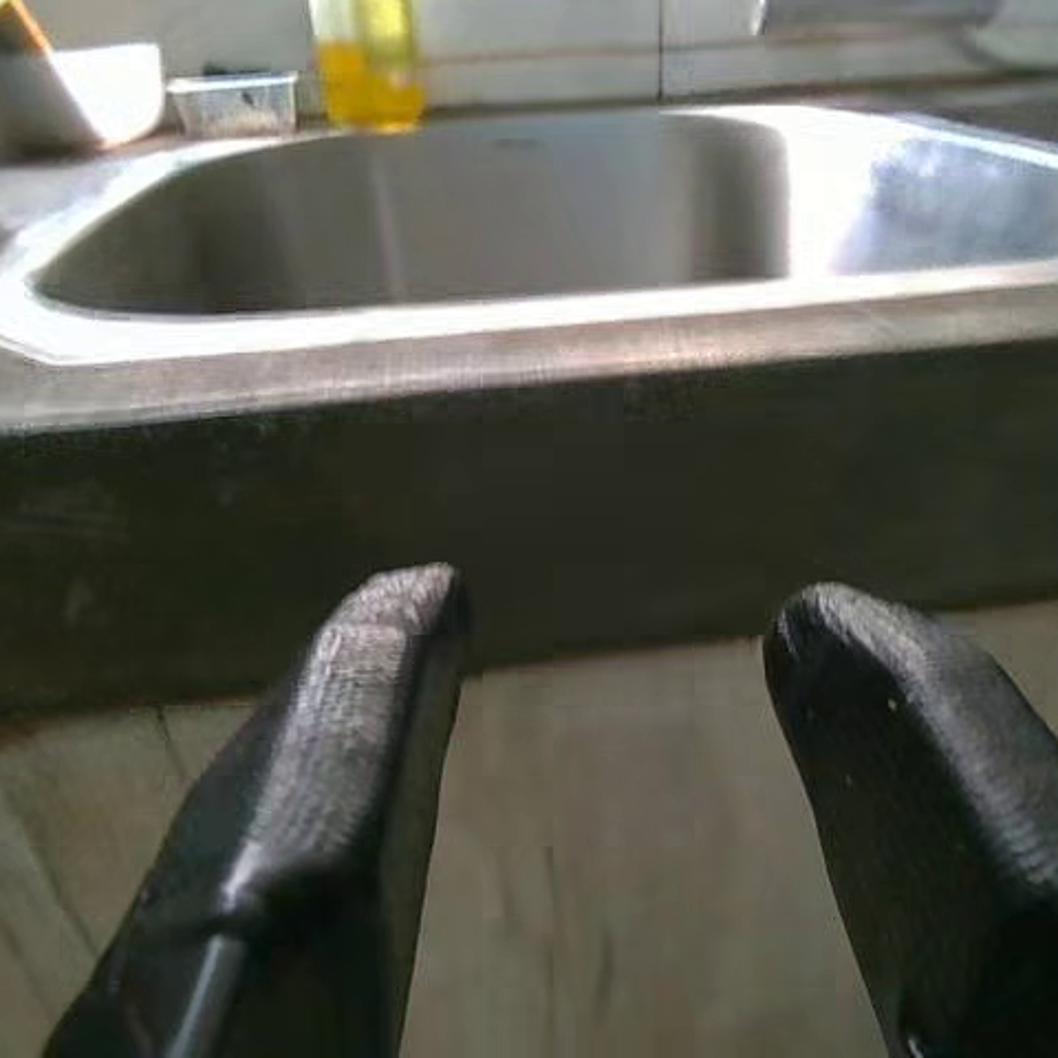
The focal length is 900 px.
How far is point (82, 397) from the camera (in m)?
0.192
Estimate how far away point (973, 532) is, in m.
0.216
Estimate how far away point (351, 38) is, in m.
0.572
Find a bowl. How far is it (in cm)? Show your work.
Location: (84, 98)
Edges: (47, 53), (53, 150)
Apparent size = √((53 − 47)² + (150 − 53)²) = 97 px
Physical size ≈ 5.4 cm
Depth = focal length × physical size ÷ apparent size = 900 × 5.4 ÷ 97 = 50.1 cm
